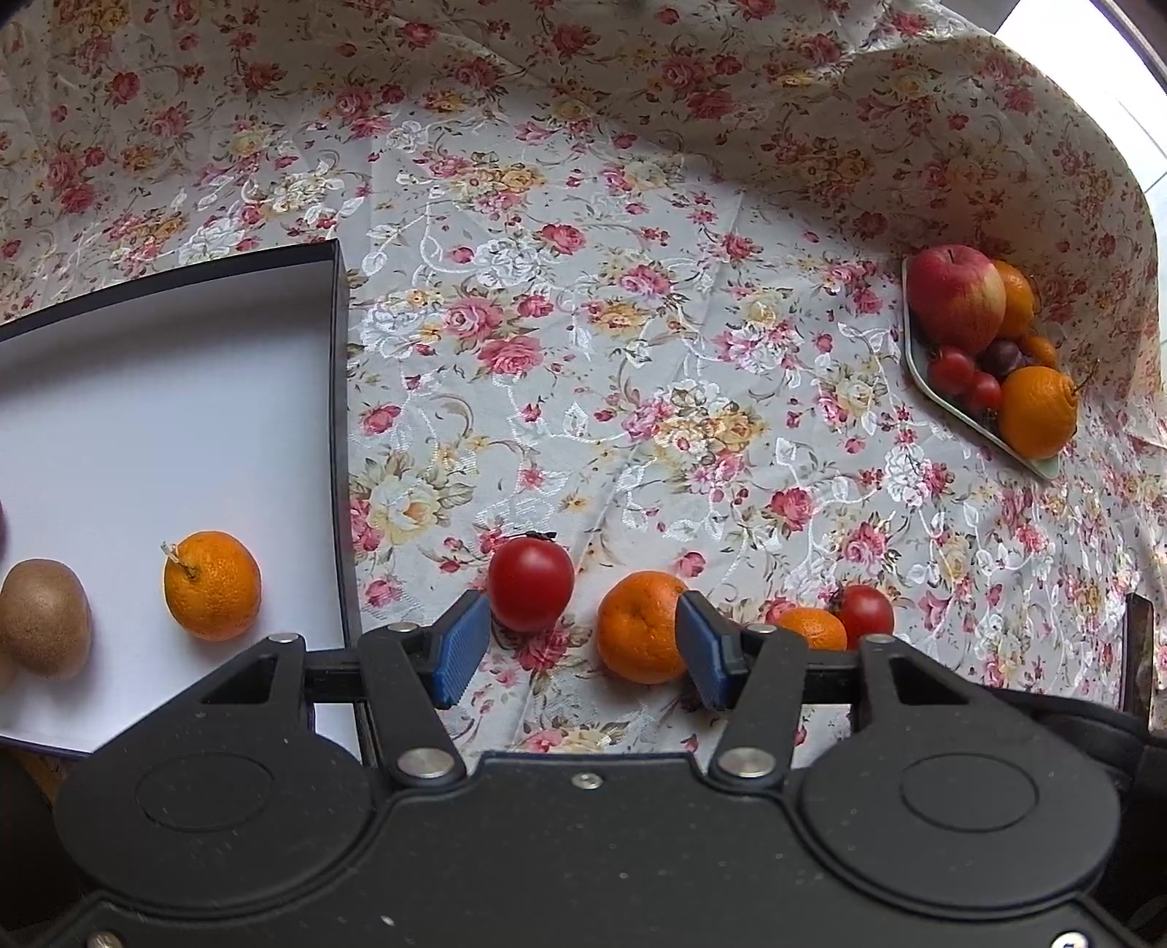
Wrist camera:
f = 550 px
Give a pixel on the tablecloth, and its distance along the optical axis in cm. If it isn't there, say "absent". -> x=657, y=329, 27.3 cm
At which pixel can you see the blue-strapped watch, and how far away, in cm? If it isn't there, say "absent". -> absent
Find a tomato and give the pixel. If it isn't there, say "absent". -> x=531, y=584
